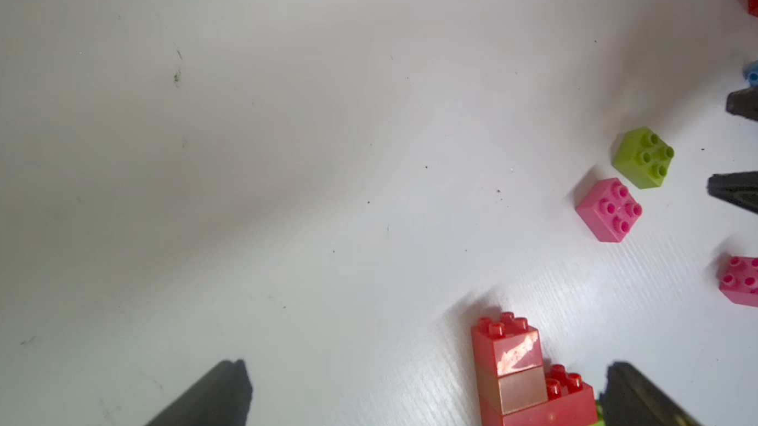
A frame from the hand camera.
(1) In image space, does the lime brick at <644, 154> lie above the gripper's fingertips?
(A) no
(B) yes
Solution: (B)
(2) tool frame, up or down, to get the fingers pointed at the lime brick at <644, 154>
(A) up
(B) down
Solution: (B)
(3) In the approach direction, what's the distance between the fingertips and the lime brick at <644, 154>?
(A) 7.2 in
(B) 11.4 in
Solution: (A)
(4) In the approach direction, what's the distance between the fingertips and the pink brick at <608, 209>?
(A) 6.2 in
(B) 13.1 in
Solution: (A)
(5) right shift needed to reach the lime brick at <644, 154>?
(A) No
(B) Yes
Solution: (B)
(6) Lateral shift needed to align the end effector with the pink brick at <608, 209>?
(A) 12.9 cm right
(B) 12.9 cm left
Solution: (A)
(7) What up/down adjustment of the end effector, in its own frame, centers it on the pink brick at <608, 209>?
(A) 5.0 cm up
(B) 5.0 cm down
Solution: (B)
